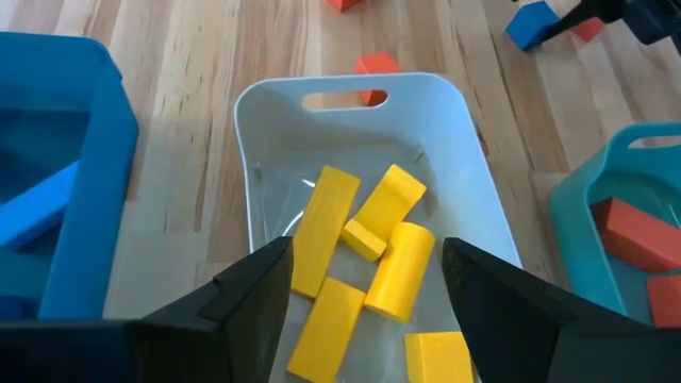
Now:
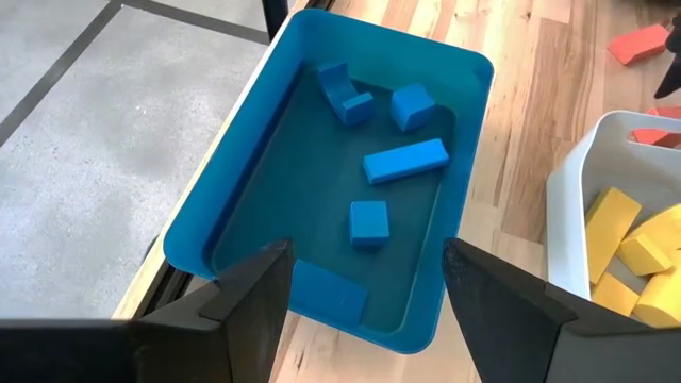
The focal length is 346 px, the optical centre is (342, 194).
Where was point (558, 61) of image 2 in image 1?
[265, 20]
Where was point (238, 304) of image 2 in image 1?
on the gripper
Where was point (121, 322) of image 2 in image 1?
on the gripper
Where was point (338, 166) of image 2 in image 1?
out of view
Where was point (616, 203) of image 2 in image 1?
[332, 184]
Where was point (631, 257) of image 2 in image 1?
[355, 245]
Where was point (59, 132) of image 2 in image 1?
out of view
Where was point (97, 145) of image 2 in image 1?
out of view
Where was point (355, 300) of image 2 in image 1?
out of view
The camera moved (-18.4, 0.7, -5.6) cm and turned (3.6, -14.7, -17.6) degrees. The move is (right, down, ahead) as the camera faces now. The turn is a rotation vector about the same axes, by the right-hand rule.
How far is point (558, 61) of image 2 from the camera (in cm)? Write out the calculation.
Same point in image 1: (265, 20)
Lens distortion: small
Without the rotation = (265, 20) rotated by (-3.6, 14.7, 17.6) degrees = (405, 46)
Disparity in x = 405 - 558 = -153 px
Pixels from centre = 405 - 342 = 63 px
Depth = (focal length × move right - pixels from centre × move ahead) / disparity = (346 × (-18.4) - 63 × (-5.6)) / (-153) = (-6366.4 - (-352.8)) / (-153) = -6013.6 / (-153) = 39.3 cm
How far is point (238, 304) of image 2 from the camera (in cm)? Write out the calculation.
Same point in image 1: it moves with the camera, so can't triangulate
Depth by eye ≈ 6.4 cm
